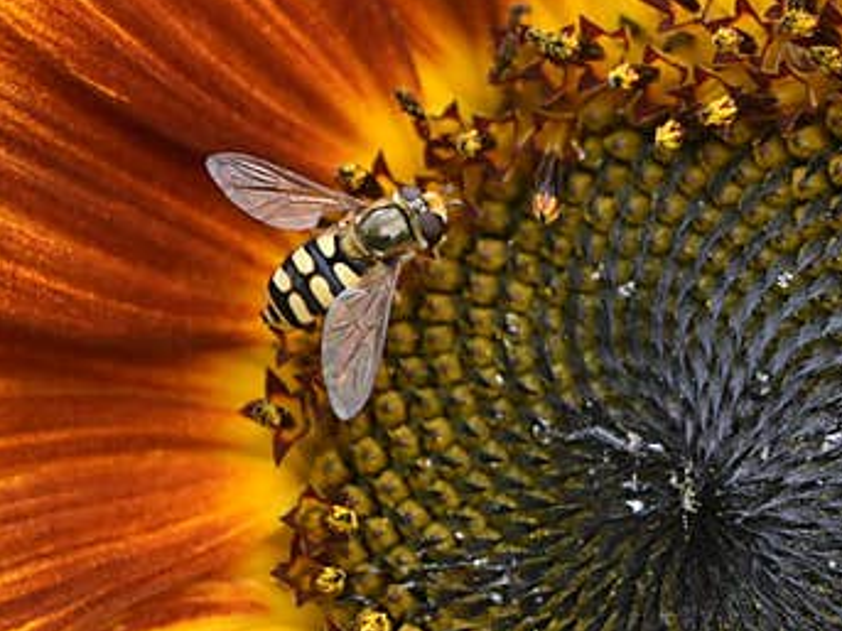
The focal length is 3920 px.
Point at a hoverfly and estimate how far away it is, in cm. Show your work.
Location: (335, 263)
Edges: (263, 158), (376, 376)
Apparent size = √((376 - 263)² + (376 - 158)²) = 246 px
Real size ≈ 1.3 cm
Depth = focal length · real size / apparent size = 3920 · 1.3 / 246 = 20.7 cm
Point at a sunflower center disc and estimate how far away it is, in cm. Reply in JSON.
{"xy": [749, 448], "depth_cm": 20.6}
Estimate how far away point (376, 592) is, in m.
0.215
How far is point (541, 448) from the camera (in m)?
0.213
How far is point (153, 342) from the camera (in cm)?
21.7
